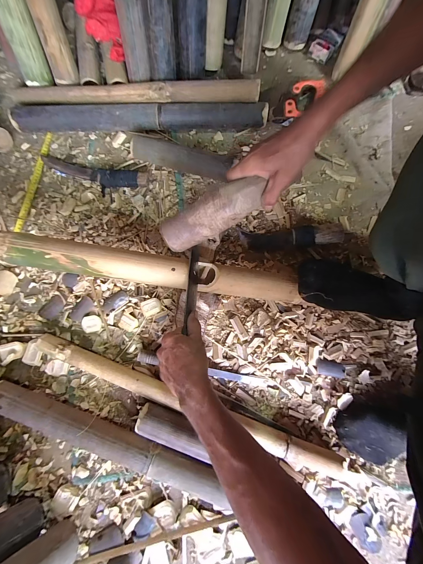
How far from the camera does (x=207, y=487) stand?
39.9cm

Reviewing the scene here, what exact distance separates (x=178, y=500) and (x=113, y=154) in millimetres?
825

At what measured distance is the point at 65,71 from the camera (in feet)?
1.88

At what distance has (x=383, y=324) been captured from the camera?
0.50 metres

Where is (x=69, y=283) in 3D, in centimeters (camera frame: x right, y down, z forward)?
(-33.8, 0.3, 52.8)

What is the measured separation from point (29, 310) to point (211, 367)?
1.463ft

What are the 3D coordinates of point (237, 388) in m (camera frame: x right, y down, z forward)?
(0.058, 0.233, 0.485)

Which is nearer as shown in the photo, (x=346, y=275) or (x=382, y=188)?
(x=346, y=275)

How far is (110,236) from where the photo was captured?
55.4 cm

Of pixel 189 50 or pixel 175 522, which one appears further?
pixel 189 50

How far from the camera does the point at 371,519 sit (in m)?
0.43

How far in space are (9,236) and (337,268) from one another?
621 mm

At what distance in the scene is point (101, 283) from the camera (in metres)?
0.52

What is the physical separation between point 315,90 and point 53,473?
1102 millimetres

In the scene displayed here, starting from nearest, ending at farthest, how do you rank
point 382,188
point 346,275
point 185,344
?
point 185,344 → point 346,275 → point 382,188

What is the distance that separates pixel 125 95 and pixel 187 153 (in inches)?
8.81

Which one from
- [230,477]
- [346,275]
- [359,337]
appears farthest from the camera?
[359,337]

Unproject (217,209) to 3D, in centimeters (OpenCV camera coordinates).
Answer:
(1.0, -12.1, 36.8)

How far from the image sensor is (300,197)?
0.57m

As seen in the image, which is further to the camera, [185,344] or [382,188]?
[382,188]

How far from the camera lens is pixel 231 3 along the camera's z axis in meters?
0.56

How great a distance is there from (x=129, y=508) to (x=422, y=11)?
0.85m

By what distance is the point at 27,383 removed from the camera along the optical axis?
49.2 centimetres
